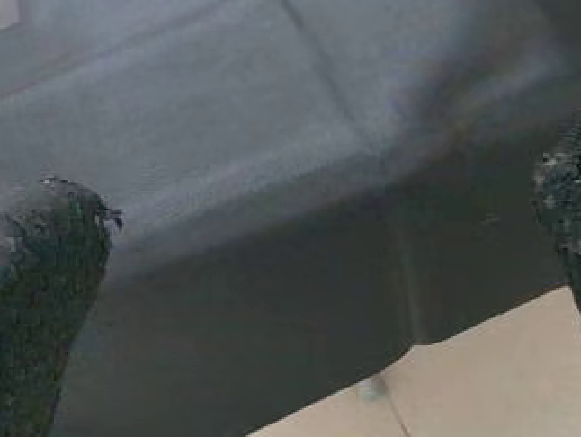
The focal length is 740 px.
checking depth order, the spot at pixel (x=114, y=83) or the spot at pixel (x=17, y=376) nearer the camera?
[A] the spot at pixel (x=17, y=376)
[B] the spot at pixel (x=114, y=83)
A
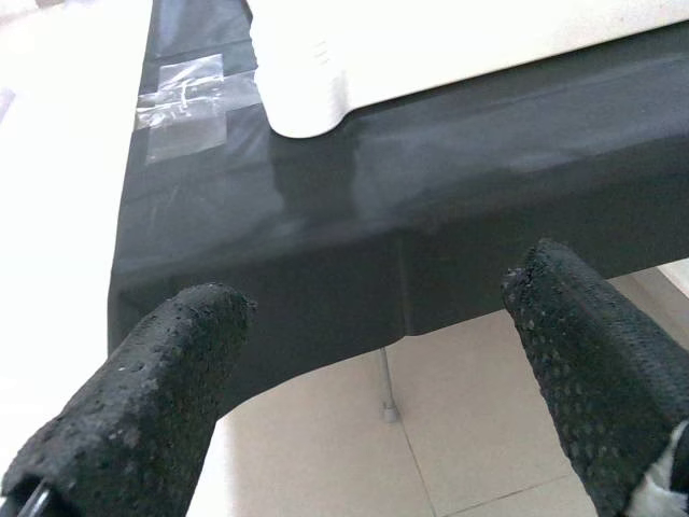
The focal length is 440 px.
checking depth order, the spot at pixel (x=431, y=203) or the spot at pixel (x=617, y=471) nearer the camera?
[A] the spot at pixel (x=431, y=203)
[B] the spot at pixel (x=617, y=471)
B
